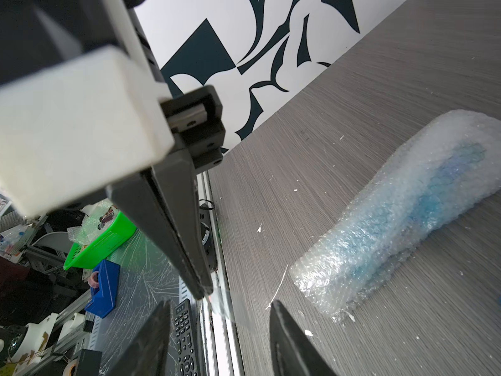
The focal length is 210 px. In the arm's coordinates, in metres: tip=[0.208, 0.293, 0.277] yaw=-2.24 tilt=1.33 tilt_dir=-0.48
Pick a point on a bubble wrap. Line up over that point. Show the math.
Bubble wrap: at (415, 211)
Spot straight below the gripper: below the image
Error right in the image ≈ 0.123 m
Error up in the image ≈ 0.124 m
Image right, in the arm's axes = (cos(yaw), sin(yaw)) = (cos(-2.24), sin(-2.24)) = (-0.620, -0.784)
Image up, in the arm's axes = (-sin(yaw), cos(yaw)) = (0.784, -0.620)
Move = error right × image right + error up × image up = 0.123 × (-0.620, -0.784) + 0.124 × (0.784, -0.620) = (0.021, -0.173) m
Target = tip + move = (0.208, 0.293) + (0.021, -0.173) = (0.229, 0.120) m
Length of the move = √(0.021² + (-0.173)²) = 0.174 m
Lined up before moving (within 0.02 m)? 0.174 ≥ 0.02, so no
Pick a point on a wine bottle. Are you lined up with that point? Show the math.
Wine bottle: at (454, 172)
Spot straight below the gripper: below the image
Error right in the image ≈ 0.176 m
Error up in the image ≈ 0.155 m
Image right, in the arm's axes = (cos(yaw), sin(yaw)) = (cos(-2.24), sin(-2.24)) = (-0.620, -0.784)
Image up, in the arm's axes = (-sin(yaw), cos(yaw)) = (0.784, -0.620)
Move = error right × image right + error up × image up = 0.176 × (-0.620, -0.784) + 0.155 × (0.784, -0.620) = (0.012, -0.234) m
Target = tip + move = (0.208, 0.293) + (0.012, -0.234) = (0.220, 0.059) m
Length of the move = √(0.012² + (-0.234)²) = 0.234 m
Lined up (within 0.02 m)? 0.234 ≥ 0.02, so no
